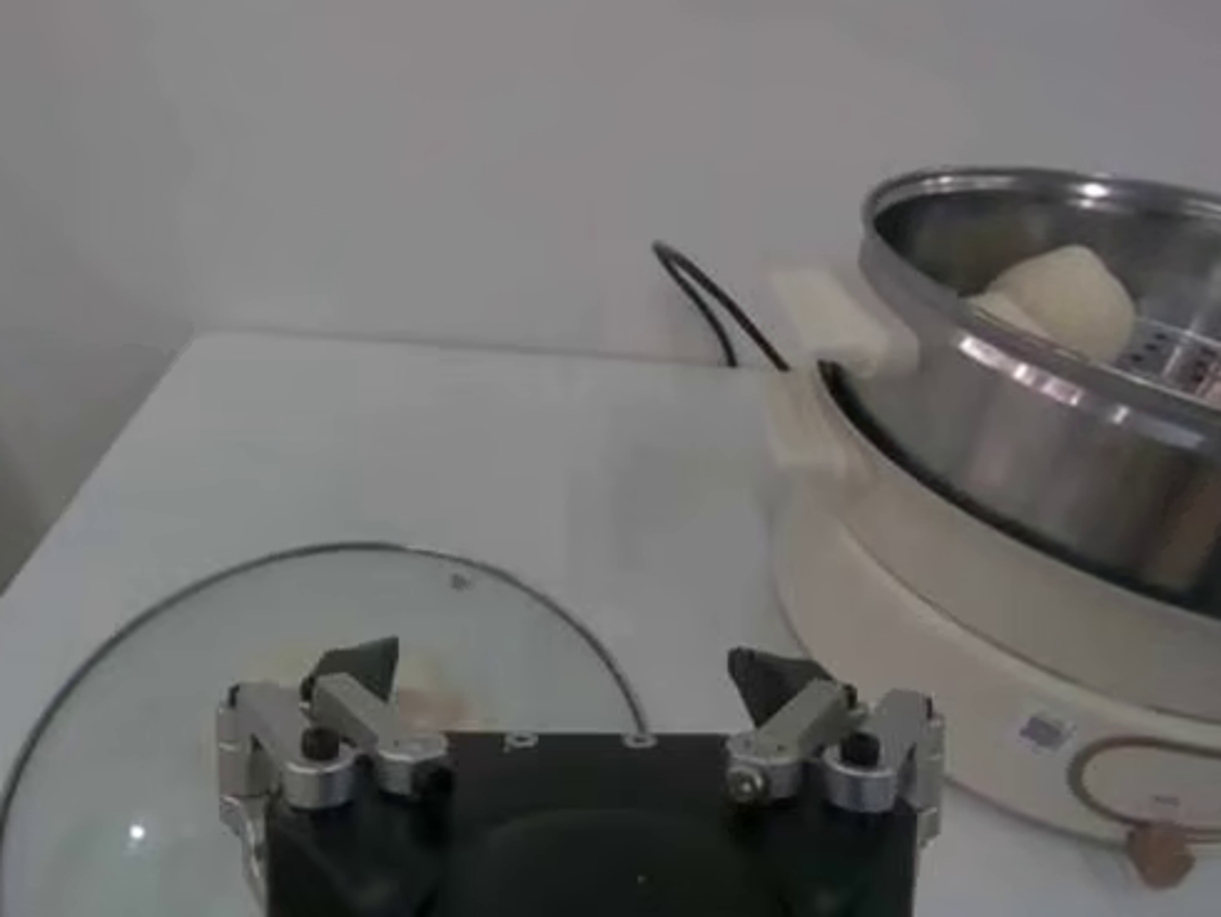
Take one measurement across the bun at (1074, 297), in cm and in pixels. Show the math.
Real size ≈ 7.0 cm
Edges: (1008, 268), (1135, 325)
Apparent size = √((1135 − 1008)² + (325 − 268)²) = 139 px
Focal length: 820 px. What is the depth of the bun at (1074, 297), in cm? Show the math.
Distance = focal length × real size / apparent size = 820 × 7.0 / 139 = 41.3 cm
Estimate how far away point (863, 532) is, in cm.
39.1
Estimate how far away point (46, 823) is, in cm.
33.8
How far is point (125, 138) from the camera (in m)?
0.59
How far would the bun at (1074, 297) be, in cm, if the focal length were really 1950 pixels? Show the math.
Distance = focal length × real size / apparent size = 1950 × 7.0 / 139 = 98.2 cm
